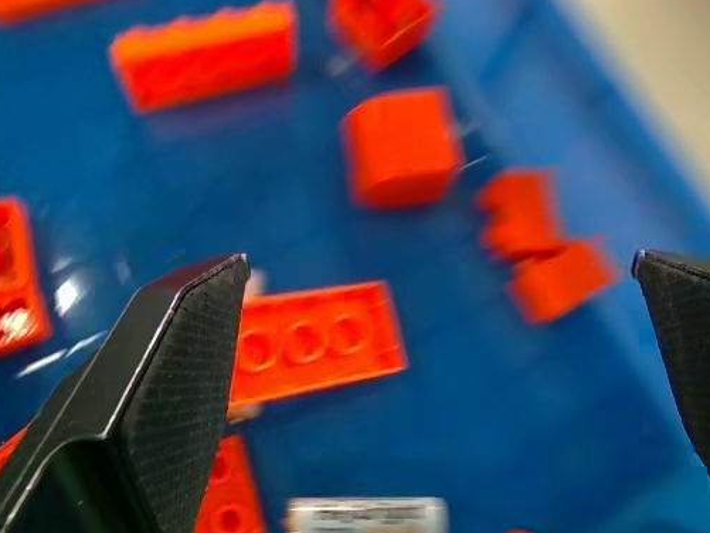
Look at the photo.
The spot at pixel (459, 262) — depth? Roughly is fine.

About 21 centimeters

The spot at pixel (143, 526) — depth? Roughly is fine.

About 7 centimeters

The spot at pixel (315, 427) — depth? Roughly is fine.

About 18 centimeters

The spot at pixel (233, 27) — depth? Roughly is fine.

About 20 centimeters

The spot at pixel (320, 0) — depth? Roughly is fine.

About 23 centimeters

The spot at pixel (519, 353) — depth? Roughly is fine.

About 20 centimeters

